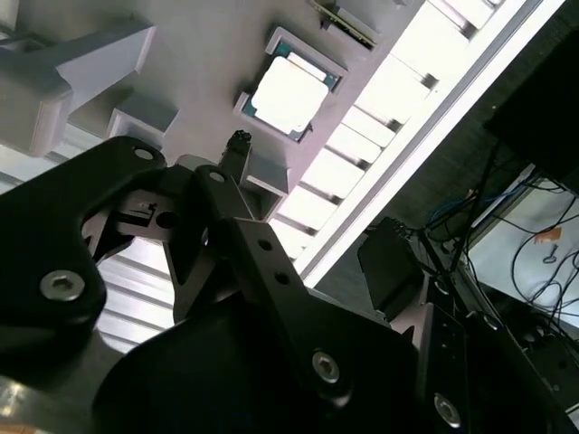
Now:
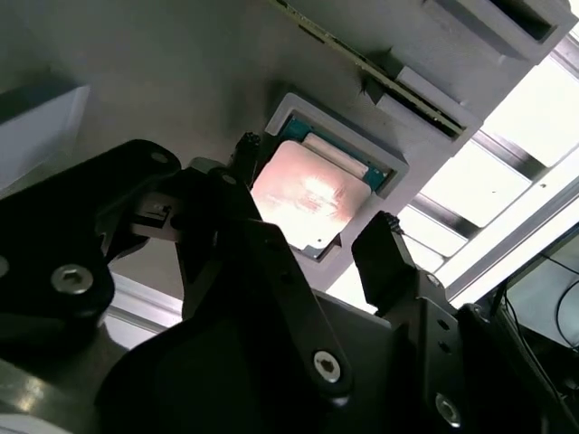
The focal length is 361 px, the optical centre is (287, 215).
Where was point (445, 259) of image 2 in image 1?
[382, 149]
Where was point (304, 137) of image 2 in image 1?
[288, 55]
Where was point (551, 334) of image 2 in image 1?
[508, 291]
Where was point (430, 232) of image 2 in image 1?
[370, 128]
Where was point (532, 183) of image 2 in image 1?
[430, 90]
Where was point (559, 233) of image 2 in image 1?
[452, 127]
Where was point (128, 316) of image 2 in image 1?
hidden
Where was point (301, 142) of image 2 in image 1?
[286, 57]
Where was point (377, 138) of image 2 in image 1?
[331, 58]
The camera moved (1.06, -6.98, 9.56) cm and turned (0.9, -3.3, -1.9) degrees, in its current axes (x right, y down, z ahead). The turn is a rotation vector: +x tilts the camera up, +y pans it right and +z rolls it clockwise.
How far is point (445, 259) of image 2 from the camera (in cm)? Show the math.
Match in image 1: (382, 149)
Lens distortion: small
Without the rotation = (382, 149) rotated by (-0.9, 3.3, 1.9) degrees = (406, 157)
Disparity in y = 157 − 259 = -102 px
Pixels from centre = 157 − 215 = -58 px
Depth = (focal length × move down − pixels from centre × move ahead) / disparity = (361 × (-6.98) − (-58) × 9.56) / (-102) = (-2519.78 − (-554.48)) / (-102) = -1965.3 / (-102) = 19.3 cm
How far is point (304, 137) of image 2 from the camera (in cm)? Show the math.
Match in image 1: (288, 55)
Lens distortion: small
Without the rotation = (288, 55) rotated by (-0.9, 3.3, 1.9) degrees = (314, 62)
Disparity in y = 62 − 137 = -75 px
Pixels from centre = 62 − 215 = -153 px
Depth = (focal length × move down − pixels from centre × move ahead) / disparity = (361 × (-6.98) − (-153) × 9.56) / (-75) = (-2519.78 − (-1462.68)) / (-75) = -1057.1 / (-75) = 14.1 cm
